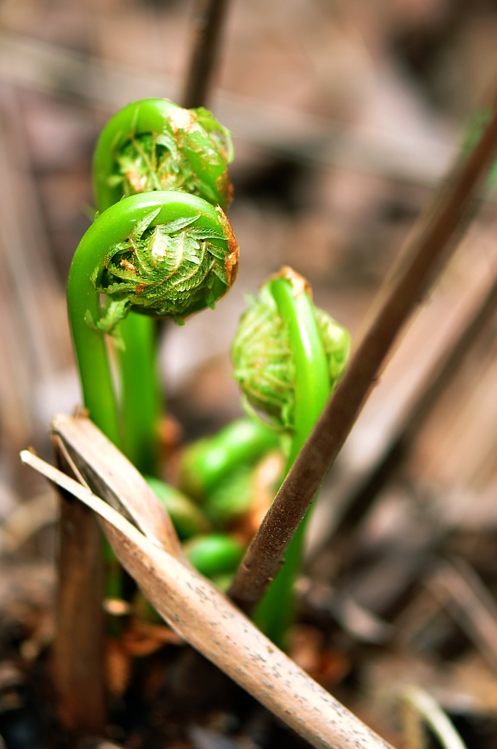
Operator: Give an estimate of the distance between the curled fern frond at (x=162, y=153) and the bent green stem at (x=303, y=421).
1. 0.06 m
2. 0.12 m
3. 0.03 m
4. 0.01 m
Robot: 1
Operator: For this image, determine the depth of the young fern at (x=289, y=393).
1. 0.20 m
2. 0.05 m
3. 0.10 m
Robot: 1
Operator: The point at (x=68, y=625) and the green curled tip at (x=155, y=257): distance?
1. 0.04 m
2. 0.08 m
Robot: 2
